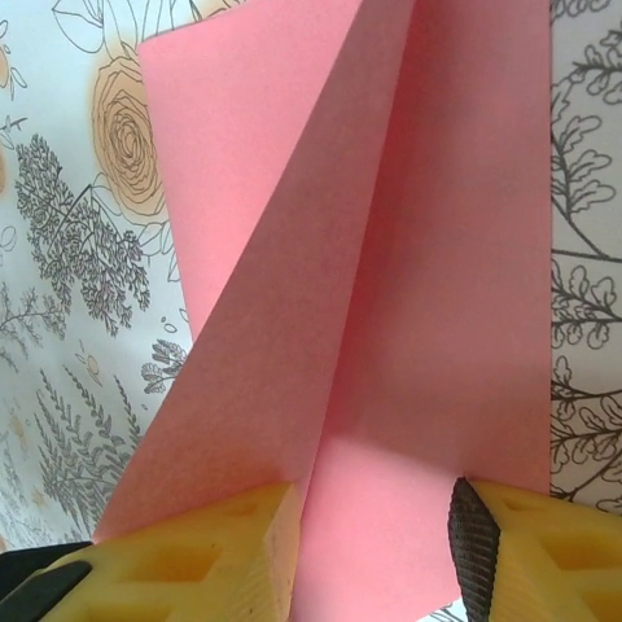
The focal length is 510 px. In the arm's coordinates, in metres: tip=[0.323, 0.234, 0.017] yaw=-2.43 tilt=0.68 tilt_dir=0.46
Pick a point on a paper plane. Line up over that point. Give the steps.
Paper plane: at (399, 287)
Going straight down, the gripper lands at: (406, 483)
Offset right in the picture ≈ -0.002 m
Offset up in the picture ≈ 0.040 m
Picture right, in the arm's axes = (cos(yaw), sin(yaw)) = (cos(-2.43), sin(-2.43)) = (-0.757, -0.653)
Picture up, in the arm's axes = (-sin(yaw), cos(yaw)) = (0.653, -0.757)
Move = offset right × picture right + offset up × picture up = -0.002 × (-0.757, -0.653) + 0.040 × (0.653, -0.757) = (0.028, -0.029) m
Goal = tip + move = (0.323, 0.234) + (0.028, -0.029) = (0.351, 0.205) m
Distance to move = √(0.028² + (-0.029)²) = 0.040 m
Lined up already (within 0.02 m)? 0.040 ≥ 0.02, so no
